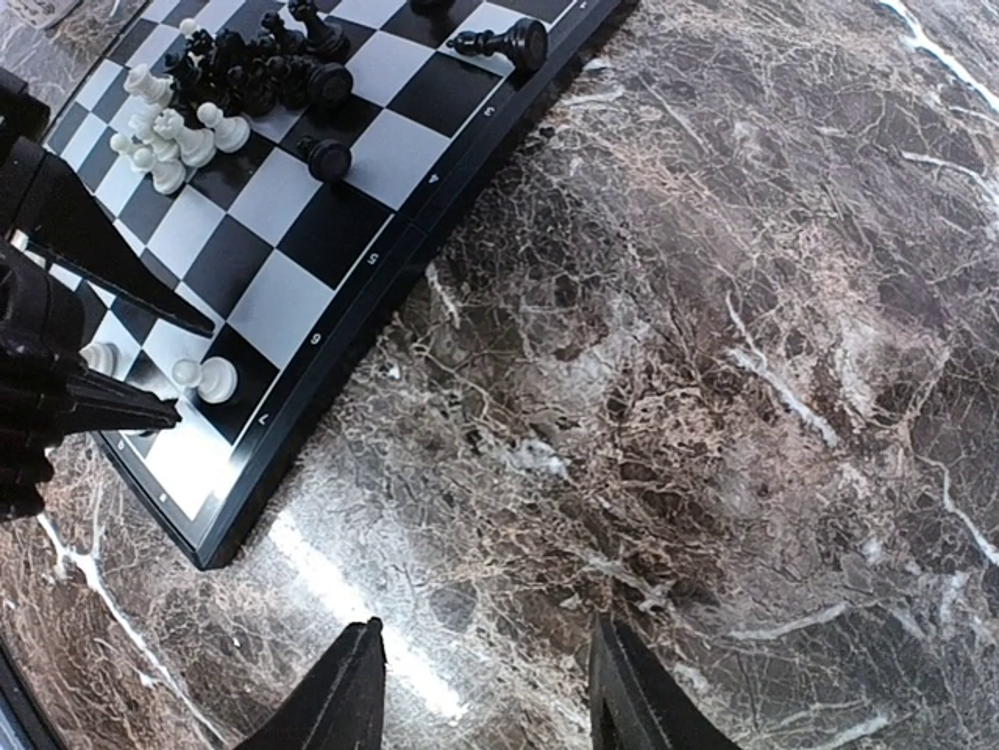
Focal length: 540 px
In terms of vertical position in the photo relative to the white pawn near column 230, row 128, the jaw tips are further down.
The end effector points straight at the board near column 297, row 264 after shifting 65mm to the left and 47mm up.
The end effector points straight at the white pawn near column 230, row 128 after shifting 102mm to the left and 98mm up.
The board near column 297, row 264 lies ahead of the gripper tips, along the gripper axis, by 110mm.
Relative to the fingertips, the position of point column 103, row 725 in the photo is lower.
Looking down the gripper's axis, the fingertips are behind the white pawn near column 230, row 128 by 142mm.
